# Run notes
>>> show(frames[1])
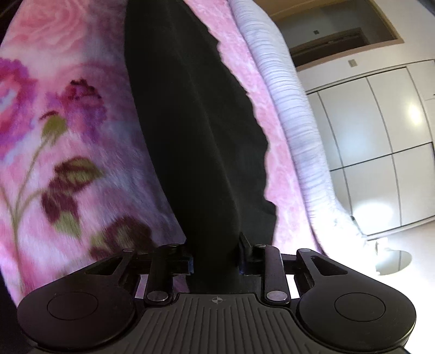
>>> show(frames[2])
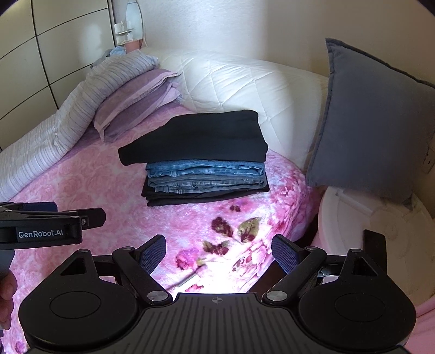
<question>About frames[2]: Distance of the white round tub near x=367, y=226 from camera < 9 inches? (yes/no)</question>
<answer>No</answer>
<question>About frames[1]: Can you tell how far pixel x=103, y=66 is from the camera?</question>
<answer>6.0 inches</answer>
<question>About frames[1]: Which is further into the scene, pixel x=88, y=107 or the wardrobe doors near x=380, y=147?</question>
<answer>The wardrobe doors near x=380, y=147</answer>
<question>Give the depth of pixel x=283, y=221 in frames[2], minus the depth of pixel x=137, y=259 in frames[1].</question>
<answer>19.2 inches</answer>
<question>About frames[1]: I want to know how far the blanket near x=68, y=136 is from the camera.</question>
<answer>4.7 inches</answer>
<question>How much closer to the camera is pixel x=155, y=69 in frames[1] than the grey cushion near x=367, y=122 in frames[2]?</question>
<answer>12.7 inches</answer>
